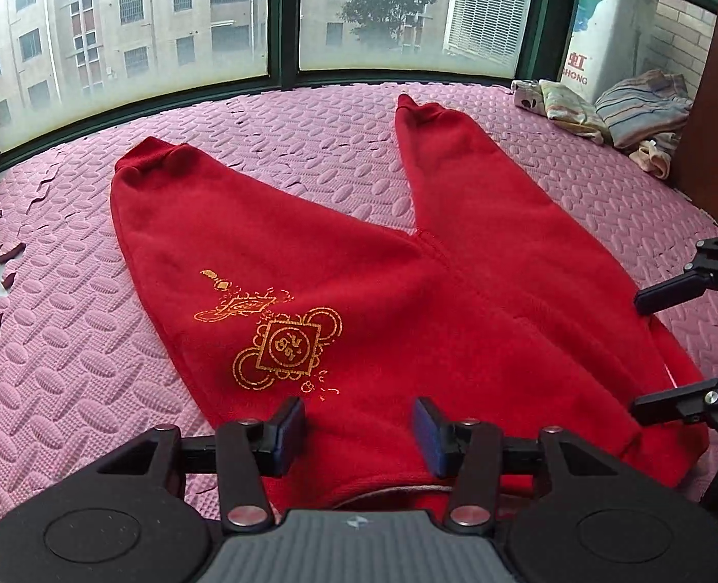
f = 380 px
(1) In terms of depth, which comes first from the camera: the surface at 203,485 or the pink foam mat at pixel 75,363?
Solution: The surface at 203,485.
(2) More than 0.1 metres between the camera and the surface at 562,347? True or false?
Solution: True.
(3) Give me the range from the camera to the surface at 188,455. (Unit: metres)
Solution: 0.088 metres.
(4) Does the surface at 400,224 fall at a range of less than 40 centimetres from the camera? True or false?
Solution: True.
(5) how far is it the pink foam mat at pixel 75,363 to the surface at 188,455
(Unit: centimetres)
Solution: 16.2 centimetres.
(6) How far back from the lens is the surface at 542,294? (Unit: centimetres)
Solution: 21.2 centimetres.
